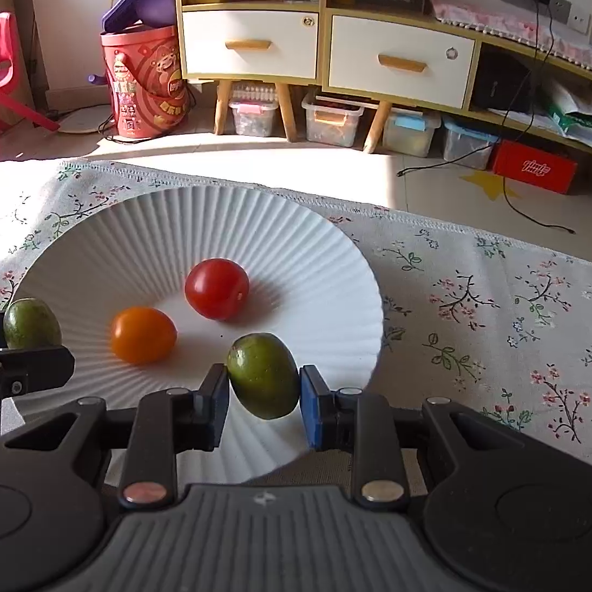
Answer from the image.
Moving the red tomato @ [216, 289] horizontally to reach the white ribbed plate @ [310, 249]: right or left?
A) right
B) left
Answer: A)
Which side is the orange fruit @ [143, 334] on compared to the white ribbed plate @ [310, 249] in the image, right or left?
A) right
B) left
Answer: B)
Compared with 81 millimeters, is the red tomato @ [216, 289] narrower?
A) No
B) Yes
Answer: B)
